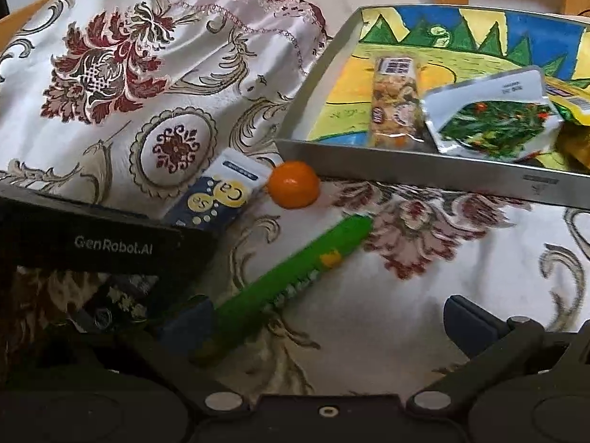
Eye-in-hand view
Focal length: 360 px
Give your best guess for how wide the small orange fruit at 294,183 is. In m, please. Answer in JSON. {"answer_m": 0.035}
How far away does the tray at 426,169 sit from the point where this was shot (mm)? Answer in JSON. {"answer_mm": 219}
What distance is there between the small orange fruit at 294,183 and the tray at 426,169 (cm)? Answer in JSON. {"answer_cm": 8.5}
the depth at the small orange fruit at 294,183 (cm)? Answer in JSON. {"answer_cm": 22.8}
